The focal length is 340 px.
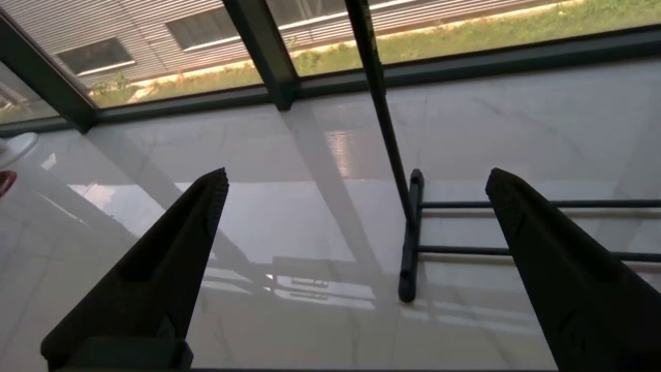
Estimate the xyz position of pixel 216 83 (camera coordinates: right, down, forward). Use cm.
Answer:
(-48.8, -45.4, 147.0)

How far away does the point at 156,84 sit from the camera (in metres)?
1.548

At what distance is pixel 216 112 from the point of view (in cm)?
134.1

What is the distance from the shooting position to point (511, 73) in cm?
93.5

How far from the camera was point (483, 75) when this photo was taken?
96.0 centimetres

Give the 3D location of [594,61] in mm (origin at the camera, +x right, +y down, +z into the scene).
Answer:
(689, -325, 867)

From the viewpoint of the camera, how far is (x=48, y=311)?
3.086ft

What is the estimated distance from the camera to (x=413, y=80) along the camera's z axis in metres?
1.026

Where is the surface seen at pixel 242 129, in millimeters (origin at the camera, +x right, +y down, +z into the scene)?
(-306, -205, 1204)

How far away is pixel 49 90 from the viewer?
60.22 inches

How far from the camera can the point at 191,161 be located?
116.9 cm

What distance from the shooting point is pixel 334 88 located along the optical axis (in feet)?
3.696

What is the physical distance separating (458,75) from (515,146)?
316mm

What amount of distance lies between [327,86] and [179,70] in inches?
29.68

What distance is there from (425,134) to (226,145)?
0.668 meters
